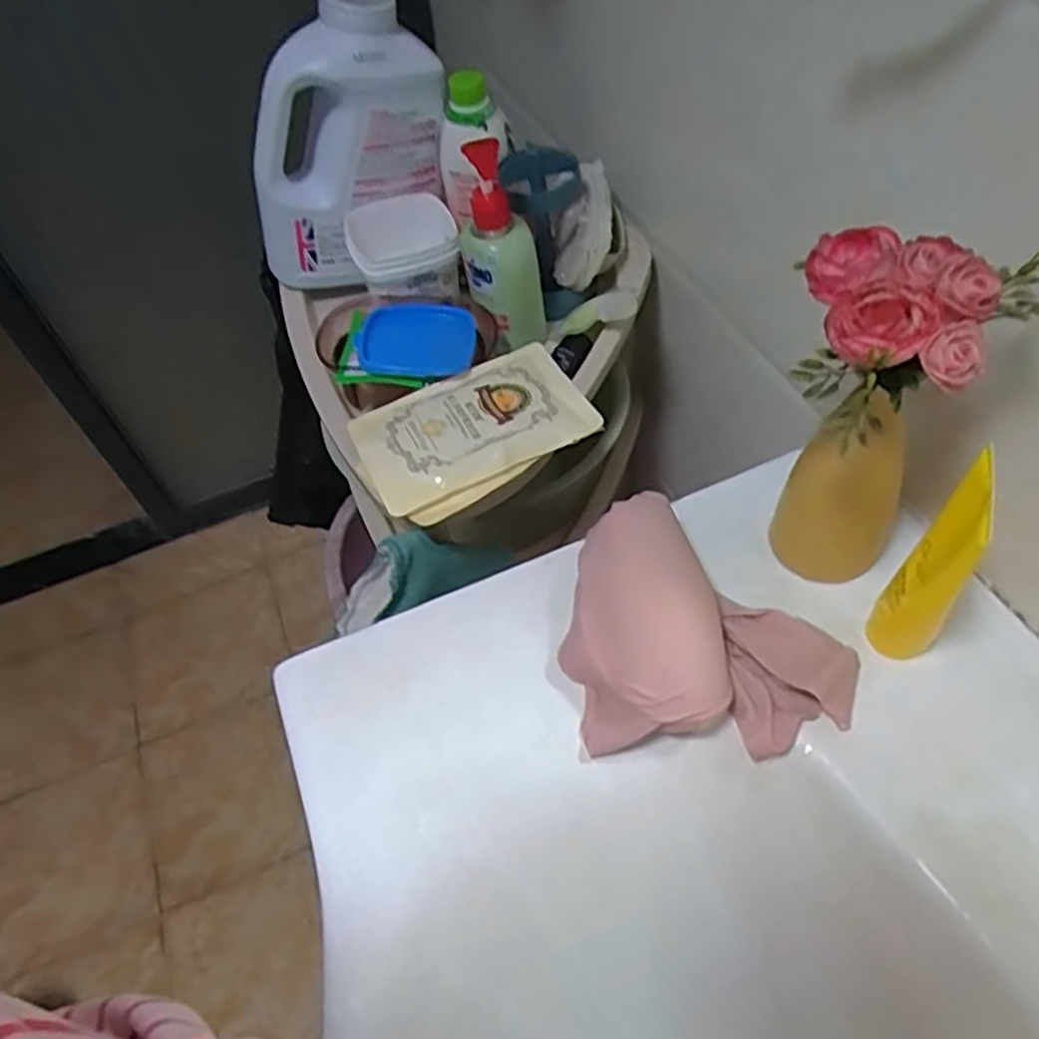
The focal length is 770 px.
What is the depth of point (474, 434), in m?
0.579
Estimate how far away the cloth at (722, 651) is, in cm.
48.3
